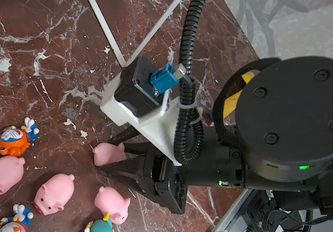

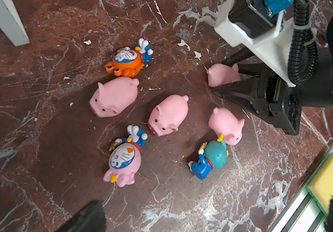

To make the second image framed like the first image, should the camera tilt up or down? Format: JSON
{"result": "up"}

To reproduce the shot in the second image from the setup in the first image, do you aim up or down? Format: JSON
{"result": "down"}

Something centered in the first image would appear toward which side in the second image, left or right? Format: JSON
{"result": "right"}

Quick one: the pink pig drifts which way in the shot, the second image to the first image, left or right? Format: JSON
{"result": "left"}

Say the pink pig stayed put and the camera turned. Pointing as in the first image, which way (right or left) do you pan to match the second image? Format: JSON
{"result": "left"}

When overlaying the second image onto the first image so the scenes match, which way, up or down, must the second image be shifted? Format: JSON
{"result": "down"}

